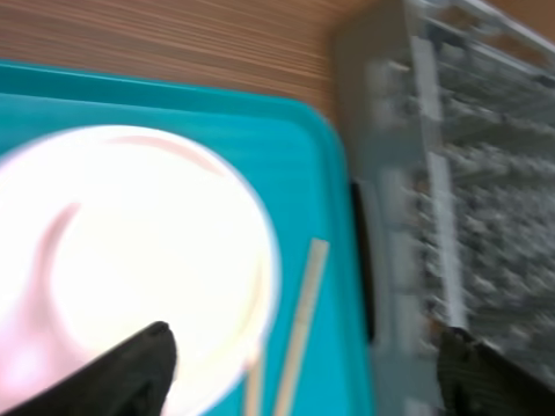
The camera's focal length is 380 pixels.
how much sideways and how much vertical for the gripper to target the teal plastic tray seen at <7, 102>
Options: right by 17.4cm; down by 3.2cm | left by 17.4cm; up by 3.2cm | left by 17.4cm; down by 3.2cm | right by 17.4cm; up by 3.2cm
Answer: left by 17.4cm; up by 3.2cm
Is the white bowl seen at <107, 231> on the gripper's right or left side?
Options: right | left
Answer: left
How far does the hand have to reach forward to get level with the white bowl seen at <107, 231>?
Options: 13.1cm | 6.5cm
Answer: 13.1cm
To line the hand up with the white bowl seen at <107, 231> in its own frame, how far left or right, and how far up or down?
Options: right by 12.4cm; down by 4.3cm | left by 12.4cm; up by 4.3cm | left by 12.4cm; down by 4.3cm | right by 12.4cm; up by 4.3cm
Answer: left by 12.4cm; down by 4.3cm
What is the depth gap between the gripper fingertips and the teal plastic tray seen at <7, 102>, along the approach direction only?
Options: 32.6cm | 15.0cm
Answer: 15.0cm
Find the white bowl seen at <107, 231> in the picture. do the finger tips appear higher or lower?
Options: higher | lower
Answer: lower
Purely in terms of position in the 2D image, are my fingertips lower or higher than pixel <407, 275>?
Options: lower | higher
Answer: lower
